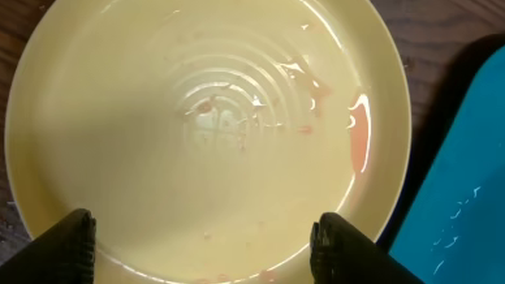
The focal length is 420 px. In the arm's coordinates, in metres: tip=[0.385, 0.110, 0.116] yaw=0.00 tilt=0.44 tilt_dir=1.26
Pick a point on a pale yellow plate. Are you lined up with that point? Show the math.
Pale yellow plate: pixel (208, 106)
Where the gripper would land: (171, 140)
Error right in the image ≈ 0.019 m
Error up in the image ≈ 0.017 m
Image right, in the arm's axes = (cos(yaw), sin(yaw)) = (cos(0.00), sin(0.00)) = (1.000, 0.000)
Image up, in the arm's axes = (-sin(yaw), cos(yaw)) = (0.000, 1.000)
Move = error right * image right + error up * image up = 0.019 * (1.000, 0.000) + 0.017 * (0.000, 1.000) = (0.019, 0.017) m
Target = tip + move = (0.385, 0.110) + (0.019, 0.017) = (0.404, 0.127) m
Length of the move = sqrt(0.019^2 + 0.017^2) = 0.025 m
Lined up (within 0.02 m)? 0.025 >= 0.02, so no
